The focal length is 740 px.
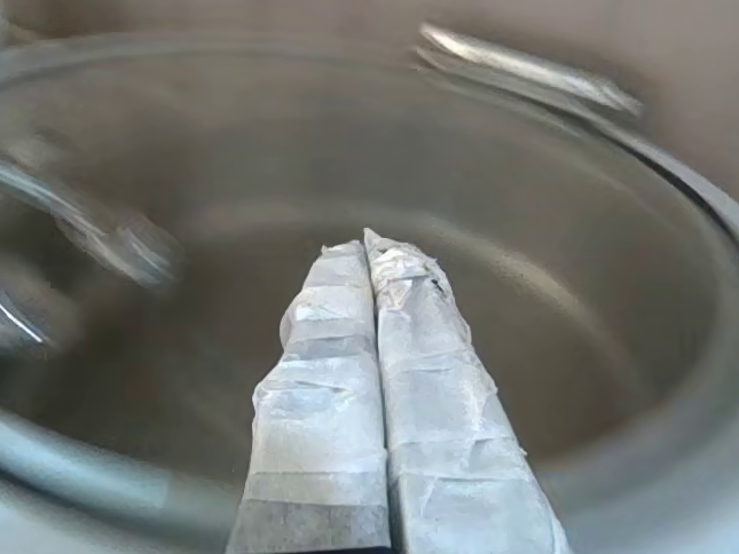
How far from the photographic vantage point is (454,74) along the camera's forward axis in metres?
0.395

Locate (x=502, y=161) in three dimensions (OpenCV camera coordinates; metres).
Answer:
(0.061, -0.054, 0.351)

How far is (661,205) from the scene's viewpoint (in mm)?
310

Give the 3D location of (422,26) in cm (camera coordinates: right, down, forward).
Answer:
(3.0, -14.8, 44.0)

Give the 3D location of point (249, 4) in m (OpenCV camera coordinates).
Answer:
(-0.084, -0.187, 0.502)

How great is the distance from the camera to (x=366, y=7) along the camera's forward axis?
1.494ft

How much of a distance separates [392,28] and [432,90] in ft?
0.328

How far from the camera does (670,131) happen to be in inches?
15.55

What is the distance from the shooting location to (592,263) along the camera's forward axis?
324 millimetres

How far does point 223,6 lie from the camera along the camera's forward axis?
516 mm

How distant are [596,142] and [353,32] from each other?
19.2 cm

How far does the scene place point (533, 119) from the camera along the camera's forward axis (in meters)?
0.360

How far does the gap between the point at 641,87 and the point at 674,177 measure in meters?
0.087

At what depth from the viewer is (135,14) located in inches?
22.26

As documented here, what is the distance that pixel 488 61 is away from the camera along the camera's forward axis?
0.389m
